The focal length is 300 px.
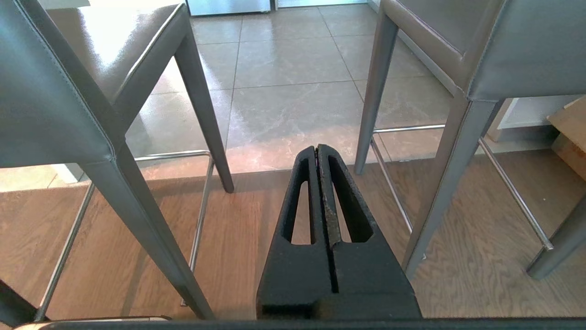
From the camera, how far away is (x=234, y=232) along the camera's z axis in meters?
0.89

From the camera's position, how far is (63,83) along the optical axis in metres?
0.26

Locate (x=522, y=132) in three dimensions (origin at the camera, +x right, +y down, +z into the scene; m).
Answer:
(0.858, -0.130, 1.113)

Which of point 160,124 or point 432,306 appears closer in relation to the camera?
point 432,306

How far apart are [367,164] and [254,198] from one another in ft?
1.40

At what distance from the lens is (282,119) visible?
51.16 inches

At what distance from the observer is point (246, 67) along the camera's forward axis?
1.67m

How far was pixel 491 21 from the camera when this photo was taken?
332mm

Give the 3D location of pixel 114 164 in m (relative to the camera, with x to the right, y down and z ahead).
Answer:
(-0.202, -0.003, 0.325)

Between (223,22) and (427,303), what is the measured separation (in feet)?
7.37

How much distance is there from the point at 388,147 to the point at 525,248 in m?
0.53

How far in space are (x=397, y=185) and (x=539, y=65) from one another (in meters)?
0.68

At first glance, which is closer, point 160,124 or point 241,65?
point 160,124

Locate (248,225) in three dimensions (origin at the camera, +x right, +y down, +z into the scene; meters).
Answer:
(-0.145, 0.179, 0.906)

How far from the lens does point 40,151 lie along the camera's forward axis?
0.958 feet

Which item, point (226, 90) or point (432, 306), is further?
point (226, 90)

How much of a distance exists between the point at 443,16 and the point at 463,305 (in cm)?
65.6

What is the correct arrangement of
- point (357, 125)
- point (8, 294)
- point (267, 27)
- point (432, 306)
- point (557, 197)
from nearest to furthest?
point (8, 294), point (432, 306), point (557, 197), point (357, 125), point (267, 27)

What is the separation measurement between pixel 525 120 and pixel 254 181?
0.98 m

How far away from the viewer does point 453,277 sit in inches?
30.35

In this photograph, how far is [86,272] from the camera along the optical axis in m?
0.80

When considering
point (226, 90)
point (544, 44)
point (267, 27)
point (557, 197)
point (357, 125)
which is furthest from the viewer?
point (267, 27)

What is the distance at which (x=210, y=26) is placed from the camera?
216.3 cm
